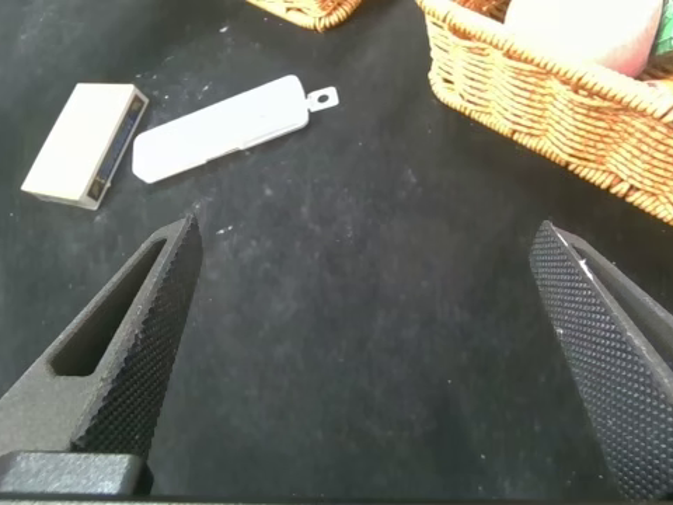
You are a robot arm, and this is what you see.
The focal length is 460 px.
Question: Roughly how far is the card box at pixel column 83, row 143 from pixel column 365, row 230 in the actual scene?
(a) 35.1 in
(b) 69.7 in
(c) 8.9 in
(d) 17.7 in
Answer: (c) 8.9 in

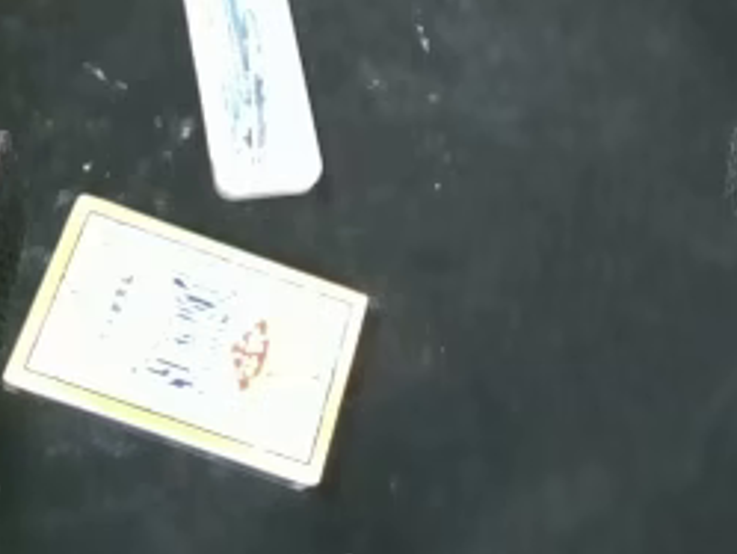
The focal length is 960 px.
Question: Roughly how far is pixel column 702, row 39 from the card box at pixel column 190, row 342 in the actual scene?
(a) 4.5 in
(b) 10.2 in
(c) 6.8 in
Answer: (b) 10.2 in

